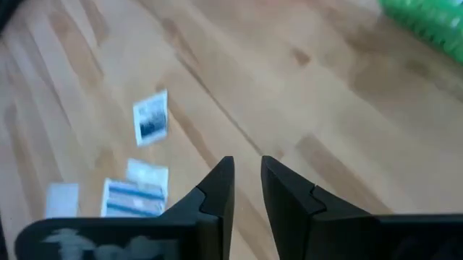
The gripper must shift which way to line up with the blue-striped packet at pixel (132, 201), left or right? Left
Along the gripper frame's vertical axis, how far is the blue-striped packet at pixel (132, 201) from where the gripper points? Down 10.4 cm
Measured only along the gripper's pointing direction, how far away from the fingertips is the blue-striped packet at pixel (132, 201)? 11.1 cm
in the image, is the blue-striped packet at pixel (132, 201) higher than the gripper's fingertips No
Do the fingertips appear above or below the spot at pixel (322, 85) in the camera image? Below
